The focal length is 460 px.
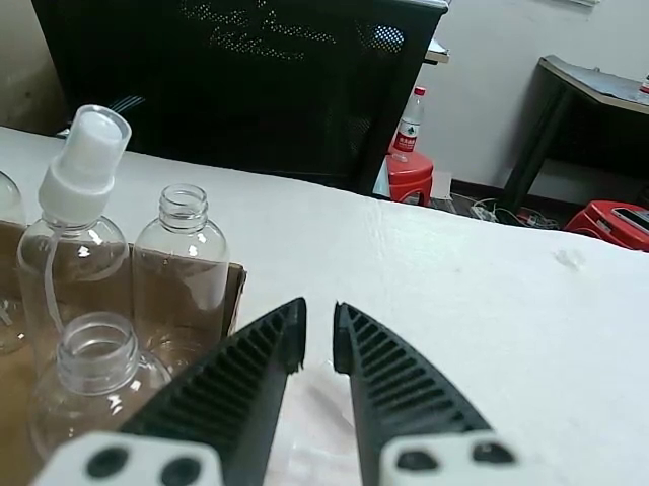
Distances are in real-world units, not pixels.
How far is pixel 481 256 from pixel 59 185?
364 mm

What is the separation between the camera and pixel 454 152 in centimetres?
230.8

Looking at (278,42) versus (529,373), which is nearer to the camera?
(529,373)

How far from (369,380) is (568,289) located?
0.385 m

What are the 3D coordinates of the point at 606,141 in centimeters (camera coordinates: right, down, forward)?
(123.7, -46.1, 206.5)

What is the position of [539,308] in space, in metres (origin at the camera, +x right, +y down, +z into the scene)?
(0.177, 0.055, 0.391)

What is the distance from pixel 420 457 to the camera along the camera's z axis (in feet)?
0.251

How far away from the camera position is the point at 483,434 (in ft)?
0.272

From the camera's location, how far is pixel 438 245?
0.435m

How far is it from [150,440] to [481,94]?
2.313 meters

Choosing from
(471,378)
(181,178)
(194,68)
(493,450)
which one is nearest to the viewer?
(493,450)

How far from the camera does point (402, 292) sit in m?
0.366

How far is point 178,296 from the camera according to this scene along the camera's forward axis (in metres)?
0.221

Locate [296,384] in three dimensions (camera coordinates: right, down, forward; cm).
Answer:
(-2.1, 8.4, 27.2)

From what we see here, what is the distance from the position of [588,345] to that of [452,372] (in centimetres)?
13.4

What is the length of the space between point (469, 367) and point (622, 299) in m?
0.214

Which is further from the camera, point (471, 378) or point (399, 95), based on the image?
point (399, 95)

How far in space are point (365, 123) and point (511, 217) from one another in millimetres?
1788

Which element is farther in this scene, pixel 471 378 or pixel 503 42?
pixel 503 42

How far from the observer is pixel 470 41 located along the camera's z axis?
2032 millimetres

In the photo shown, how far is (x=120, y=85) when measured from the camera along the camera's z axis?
59.2 centimetres

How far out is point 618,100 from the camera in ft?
5.429

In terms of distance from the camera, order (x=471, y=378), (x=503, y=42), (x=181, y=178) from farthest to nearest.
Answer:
(x=503, y=42) → (x=181, y=178) → (x=471, y=378)
